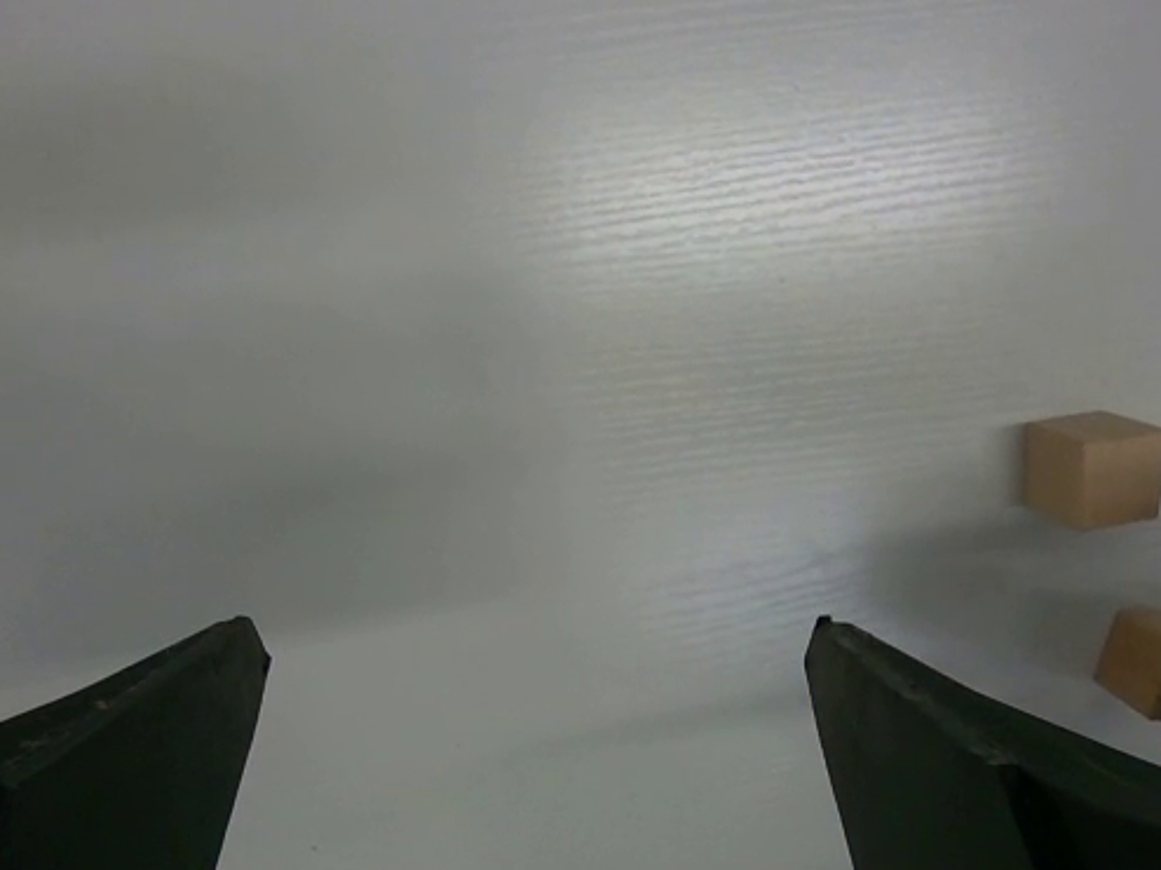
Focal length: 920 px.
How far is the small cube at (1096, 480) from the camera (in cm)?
30.9
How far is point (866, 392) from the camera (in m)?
0.296
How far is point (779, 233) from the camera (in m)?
0.275
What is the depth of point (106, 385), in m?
0.262
